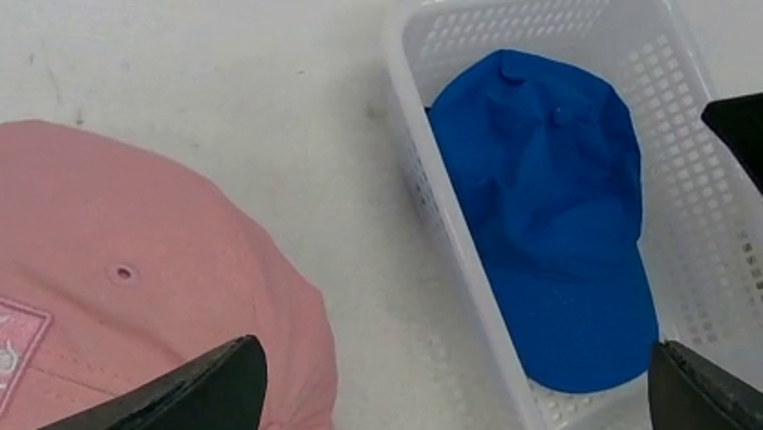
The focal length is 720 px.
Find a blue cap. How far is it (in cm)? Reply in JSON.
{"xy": [537, 141], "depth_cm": 49.7}
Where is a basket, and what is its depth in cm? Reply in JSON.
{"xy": [725, 295], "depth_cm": 58.0}
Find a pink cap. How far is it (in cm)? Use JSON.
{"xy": [81, 264], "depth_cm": 20.3}
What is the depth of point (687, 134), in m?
0.569
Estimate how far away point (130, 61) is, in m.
0.450
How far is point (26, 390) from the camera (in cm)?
18.9
